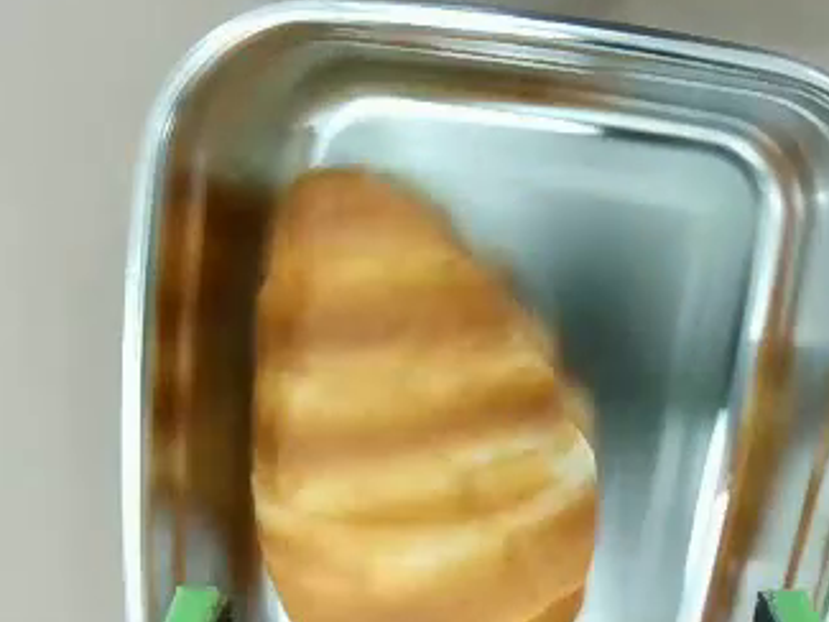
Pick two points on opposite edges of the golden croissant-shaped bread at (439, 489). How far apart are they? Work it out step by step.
Real span ~ 6.6 cm
Edge pixels: (253, 483), (595, 494)
Apparent span = sqrt((595 - 253)**2 + (494 - 483)**2) = 342 px
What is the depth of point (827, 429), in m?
0.157
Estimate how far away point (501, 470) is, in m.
0.167
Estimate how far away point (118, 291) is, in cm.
20.5
